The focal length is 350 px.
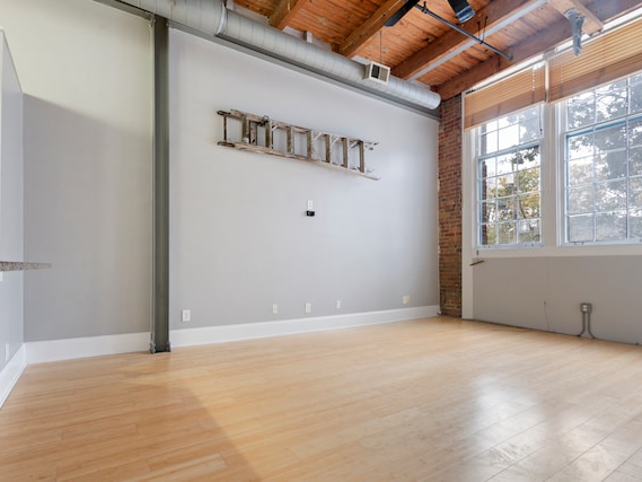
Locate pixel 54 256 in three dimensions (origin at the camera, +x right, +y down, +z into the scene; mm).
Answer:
(-2518, 149, 3203)

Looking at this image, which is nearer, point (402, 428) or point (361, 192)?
point (402, 428)

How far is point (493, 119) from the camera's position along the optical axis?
5575 millimetres

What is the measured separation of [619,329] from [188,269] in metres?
5.08

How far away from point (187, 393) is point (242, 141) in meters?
2.89

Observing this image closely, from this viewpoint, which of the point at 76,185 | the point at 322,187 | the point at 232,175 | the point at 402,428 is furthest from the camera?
the point at 322,187

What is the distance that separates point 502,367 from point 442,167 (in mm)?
4077

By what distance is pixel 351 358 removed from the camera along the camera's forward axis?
3.39 metres

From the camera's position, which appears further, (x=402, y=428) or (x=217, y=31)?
(x=217, y=31)

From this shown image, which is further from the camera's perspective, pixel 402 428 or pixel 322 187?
pixel 322 187

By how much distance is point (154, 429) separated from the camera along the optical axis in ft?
6.18

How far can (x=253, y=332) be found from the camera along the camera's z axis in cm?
423

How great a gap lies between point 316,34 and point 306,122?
1231 mm

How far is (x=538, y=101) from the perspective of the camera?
5021mm

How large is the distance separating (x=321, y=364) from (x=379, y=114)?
4091 millimetres

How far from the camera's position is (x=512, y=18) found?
14.0 ft

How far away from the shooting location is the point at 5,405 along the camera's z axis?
2166 millimetres

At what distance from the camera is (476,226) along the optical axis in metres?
5.82

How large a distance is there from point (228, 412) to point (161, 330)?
68.3 inches

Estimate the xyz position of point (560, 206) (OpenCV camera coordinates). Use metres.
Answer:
(3.22, -0.47, 4.81)

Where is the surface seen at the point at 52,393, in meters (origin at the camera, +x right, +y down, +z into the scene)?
(-1.89, 1.07, 2.38)

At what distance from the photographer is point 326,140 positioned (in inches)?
192

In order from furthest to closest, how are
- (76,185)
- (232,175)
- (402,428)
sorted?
(232,175)
(76,185)
(402,428)
